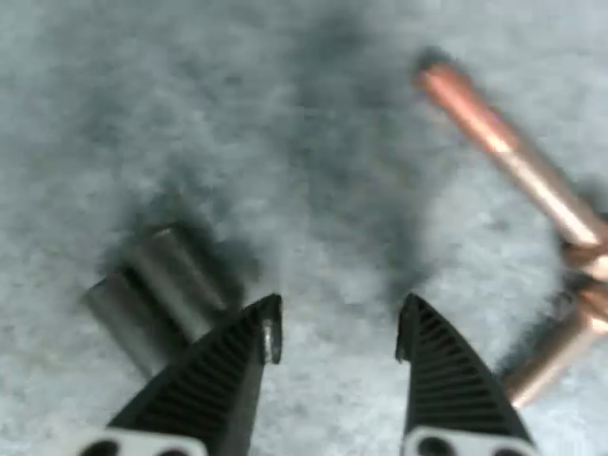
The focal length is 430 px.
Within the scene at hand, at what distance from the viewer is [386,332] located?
5.23 inches

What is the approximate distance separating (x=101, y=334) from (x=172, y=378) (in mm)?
57

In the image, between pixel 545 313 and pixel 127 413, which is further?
pixel 545 313

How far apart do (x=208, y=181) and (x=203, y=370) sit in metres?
0.05

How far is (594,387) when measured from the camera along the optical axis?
139 millimetres

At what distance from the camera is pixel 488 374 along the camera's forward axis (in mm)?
91

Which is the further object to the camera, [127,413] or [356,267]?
[356,267]

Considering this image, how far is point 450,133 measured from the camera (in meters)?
0.12

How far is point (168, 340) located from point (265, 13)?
0.09m

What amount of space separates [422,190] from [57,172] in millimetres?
103

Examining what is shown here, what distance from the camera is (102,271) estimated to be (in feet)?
0.42

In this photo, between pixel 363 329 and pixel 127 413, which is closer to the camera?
pixel 127 413

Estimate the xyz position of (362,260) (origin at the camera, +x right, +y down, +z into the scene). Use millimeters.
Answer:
(14, 10, 127)

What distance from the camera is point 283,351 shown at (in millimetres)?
134

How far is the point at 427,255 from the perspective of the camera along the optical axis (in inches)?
5.02

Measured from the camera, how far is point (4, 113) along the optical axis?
116 mm

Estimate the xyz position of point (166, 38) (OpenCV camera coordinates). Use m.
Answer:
(-0.039, -0.050, 0.113)

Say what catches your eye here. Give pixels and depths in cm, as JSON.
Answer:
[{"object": "copper-coloured bolt", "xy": [493, 142], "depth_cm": 11.4}, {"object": "dark metal sleeve", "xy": [156, 289], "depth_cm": 11.7}]
